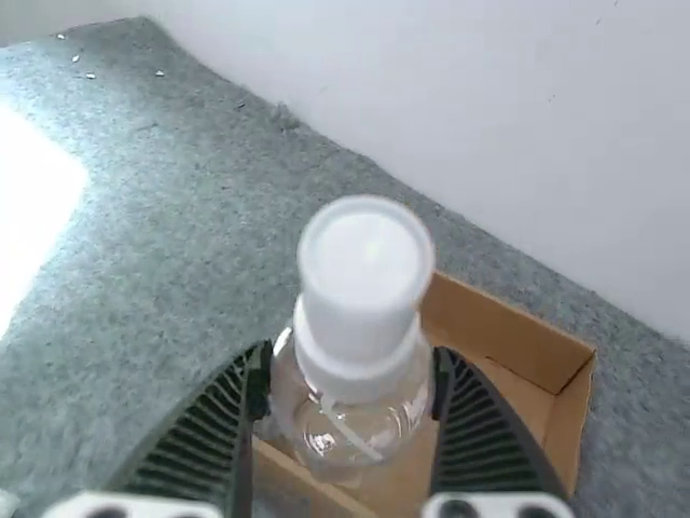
Input: distance from camera to the point at column 17, row 208?
Output: approximately 453 mm
Input: What's the additional depth of the point at column 303, row 49 compared with the point at column 646, row 315?
Output: approximately 84 mm
Input: Work out how far the point at column 120, row 398 is from the camera's viewpoint.
Output: approximately 349 mm
Input: If I'm looking through this camera, how far away is the point at column 465, row 303?
Output: approximately 421 mm
Input: Can you see whether the point at column 82, row 467 or the point at column 123, row 45 is farther from the camera?
Output: the point at column 123, row 45
Input: What's the as-the-crow-flies distance from the point at column 303, row 49 to the point at column 17, row 208?
Output: approximately 364 mm
